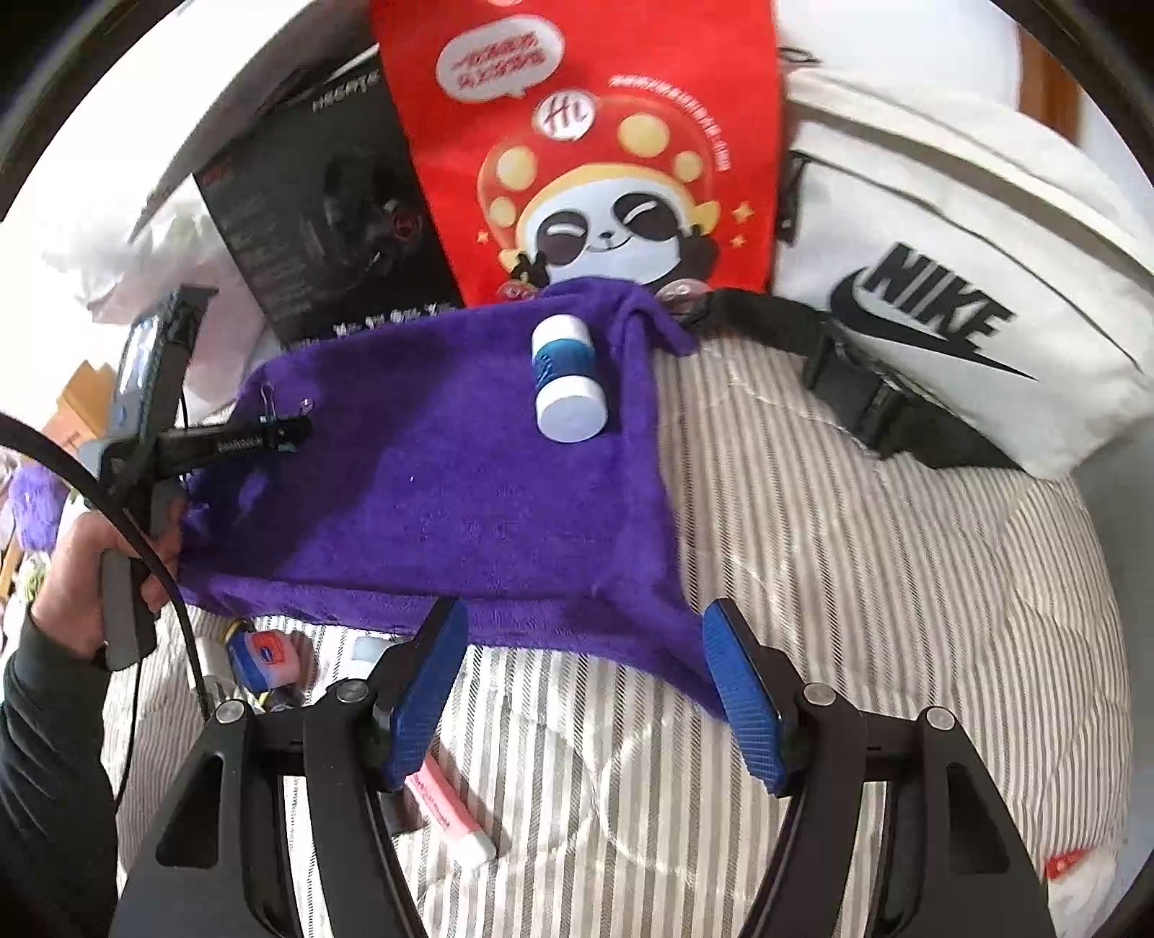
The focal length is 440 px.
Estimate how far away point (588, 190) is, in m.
0.226
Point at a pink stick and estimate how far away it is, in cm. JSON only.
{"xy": [451, 816], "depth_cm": 13.6}
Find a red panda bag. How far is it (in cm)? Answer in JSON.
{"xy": [599, 145], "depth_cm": 20.2}
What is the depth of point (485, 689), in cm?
17.7
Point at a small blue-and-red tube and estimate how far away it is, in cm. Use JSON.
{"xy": [264, 654], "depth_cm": 17.1}
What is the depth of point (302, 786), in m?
0.152
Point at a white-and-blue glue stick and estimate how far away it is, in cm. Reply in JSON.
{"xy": [567, 376], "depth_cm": 22.3}
